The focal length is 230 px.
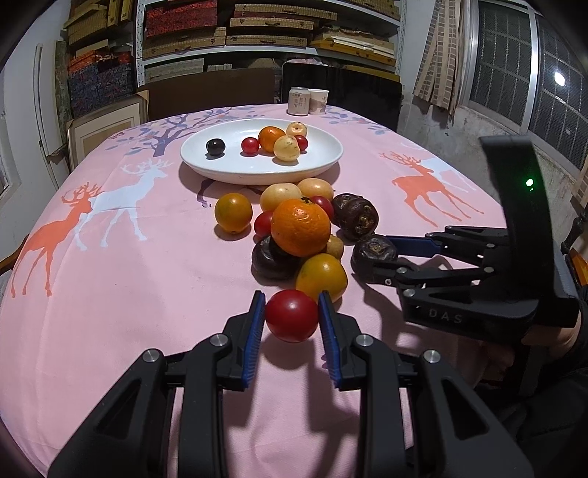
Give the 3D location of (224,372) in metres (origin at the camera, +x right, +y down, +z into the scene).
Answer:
(-0.022, 0.043, 0.064)

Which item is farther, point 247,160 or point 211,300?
point 247,160

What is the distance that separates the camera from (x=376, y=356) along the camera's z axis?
0.067 m

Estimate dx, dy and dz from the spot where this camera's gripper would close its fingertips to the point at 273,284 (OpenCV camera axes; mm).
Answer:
(-13, -1, 48)

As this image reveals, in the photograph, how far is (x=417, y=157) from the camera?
43.4 cm

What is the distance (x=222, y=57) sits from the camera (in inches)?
41.19

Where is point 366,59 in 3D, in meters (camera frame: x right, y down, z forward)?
(0.569, -1.365, 1.205)

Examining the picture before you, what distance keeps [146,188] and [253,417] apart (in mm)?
307

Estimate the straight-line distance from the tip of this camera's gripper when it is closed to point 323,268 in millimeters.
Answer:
34

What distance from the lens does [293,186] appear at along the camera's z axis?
22.2cm

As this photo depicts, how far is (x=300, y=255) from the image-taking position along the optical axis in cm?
16.0

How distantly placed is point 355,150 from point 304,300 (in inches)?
15.40

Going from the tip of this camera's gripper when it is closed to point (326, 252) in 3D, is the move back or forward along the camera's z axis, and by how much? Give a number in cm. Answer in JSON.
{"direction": "forward", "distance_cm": 4.9}

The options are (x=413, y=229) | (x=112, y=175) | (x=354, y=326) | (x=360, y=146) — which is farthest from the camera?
(x=360, y=146)

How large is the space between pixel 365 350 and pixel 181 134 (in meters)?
0.558

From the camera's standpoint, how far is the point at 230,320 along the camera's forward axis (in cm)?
9.4

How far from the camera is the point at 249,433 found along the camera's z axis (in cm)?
9.2

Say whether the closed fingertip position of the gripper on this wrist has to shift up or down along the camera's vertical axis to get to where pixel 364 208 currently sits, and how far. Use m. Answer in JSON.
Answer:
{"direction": "up", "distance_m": 0.067}

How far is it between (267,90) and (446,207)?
138.8 centimetres

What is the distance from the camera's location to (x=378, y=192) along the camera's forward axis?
302 millimetres

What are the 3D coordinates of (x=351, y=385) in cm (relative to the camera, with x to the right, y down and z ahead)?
(2.1, 4.8, 6.3)

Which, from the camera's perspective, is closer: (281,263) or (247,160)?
(281,263)

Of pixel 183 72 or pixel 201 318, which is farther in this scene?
pixel 183 72

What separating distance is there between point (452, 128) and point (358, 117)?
1.119 metres

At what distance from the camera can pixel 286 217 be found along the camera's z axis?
15.5 cm

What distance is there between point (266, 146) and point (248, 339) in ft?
1.042

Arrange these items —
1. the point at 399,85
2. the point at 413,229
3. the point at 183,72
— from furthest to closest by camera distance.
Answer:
the point at 399,85 → the point at 183,72 → the point at 413,229
